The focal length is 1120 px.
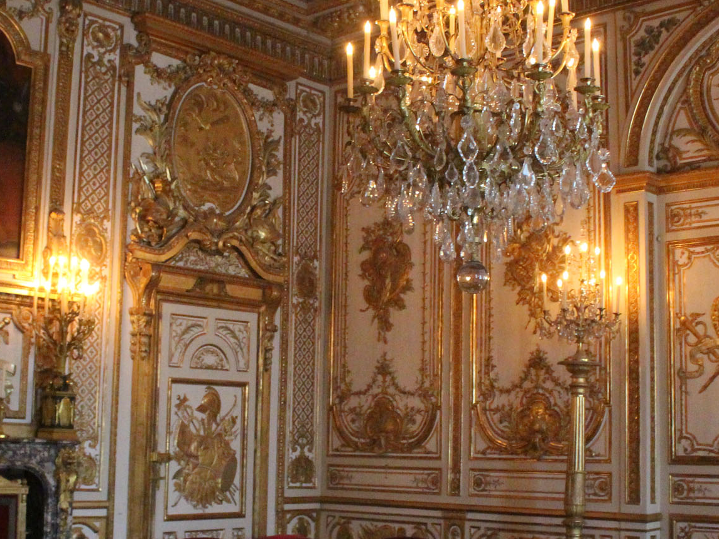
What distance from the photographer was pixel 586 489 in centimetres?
867

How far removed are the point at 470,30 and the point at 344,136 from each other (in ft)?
16.7

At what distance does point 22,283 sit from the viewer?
8.26 meters

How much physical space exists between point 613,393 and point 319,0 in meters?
4.47

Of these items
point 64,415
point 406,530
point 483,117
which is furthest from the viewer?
point 406,530

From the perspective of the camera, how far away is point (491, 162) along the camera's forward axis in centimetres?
550

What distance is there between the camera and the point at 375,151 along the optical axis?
5747 mm

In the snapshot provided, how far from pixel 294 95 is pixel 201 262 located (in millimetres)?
2033

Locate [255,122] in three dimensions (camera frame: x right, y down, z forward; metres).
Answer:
(-0.94, -1.33, 10.15)

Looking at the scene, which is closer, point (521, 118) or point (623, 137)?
point (521, 118)

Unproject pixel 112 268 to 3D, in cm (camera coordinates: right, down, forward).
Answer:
(-197, -1, 889)

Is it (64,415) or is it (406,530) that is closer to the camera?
(64,415)

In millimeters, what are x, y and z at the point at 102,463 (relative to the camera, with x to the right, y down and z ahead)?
(-1997, 1508, 8618)

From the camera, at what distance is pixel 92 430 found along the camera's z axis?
8.58 metres

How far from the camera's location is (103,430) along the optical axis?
8657 mm

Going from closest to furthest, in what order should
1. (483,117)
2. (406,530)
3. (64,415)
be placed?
1. (483,117)
2. (64,415)
3. (406,530)

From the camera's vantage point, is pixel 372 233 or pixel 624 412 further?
pixel 372 233

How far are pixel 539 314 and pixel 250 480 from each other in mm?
2869

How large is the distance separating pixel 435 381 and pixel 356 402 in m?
0.89

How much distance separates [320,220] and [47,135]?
2974 mm

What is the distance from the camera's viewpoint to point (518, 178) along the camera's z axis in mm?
5595

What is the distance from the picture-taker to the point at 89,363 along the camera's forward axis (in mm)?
8597

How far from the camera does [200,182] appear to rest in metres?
9.60
